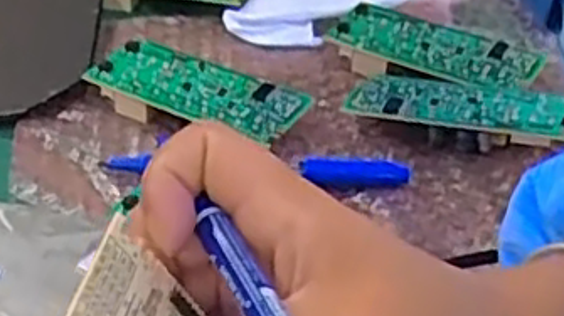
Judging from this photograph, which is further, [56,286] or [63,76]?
[63,76]

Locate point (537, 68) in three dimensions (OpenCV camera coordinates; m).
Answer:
(0.131, -0.046, 0.507)

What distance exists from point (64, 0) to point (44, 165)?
187 millimetres

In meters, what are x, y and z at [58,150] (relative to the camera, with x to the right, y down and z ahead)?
(-0.106, -0.004, 0.447)

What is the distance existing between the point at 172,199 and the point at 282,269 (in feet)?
0.11

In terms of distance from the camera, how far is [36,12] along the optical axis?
566mm

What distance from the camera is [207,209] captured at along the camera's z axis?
25.2cm

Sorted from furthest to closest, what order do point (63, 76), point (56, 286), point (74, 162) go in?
point (63, 76) → point (74, 162) → point (56, 286)

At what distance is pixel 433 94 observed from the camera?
483 mm

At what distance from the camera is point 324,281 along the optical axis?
0.24m

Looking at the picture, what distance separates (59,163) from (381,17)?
208 mm

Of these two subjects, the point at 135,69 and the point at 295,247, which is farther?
the point at 135,69

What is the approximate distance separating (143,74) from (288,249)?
26.5cm

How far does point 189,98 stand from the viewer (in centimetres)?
47.4

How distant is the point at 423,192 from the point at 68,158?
0.537 feet

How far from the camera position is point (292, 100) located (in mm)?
473

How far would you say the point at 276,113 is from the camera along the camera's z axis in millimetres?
467

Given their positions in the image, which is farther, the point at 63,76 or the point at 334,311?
the point at 63,76

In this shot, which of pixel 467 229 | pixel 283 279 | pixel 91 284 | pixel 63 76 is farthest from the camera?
pixel 63 76

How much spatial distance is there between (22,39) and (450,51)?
0.24 meters

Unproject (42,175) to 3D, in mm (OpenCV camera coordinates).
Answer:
(-104, 8, 409)

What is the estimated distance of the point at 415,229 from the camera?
40.4cm

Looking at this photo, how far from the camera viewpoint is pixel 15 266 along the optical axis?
0.30m
